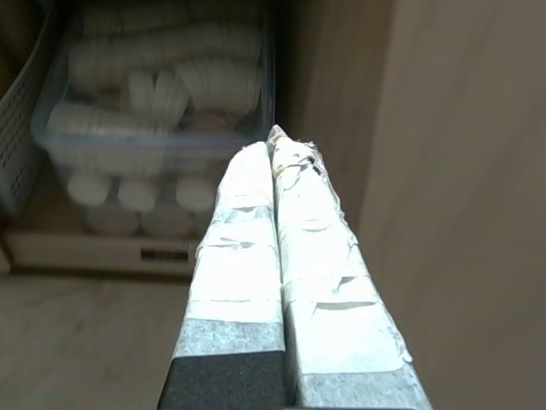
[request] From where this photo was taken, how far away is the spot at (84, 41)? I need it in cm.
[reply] 71.3 cm
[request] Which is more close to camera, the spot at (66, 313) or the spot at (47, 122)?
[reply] The spot at (47, 122)
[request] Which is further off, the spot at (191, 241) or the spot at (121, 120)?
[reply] The spot at (191, 241)
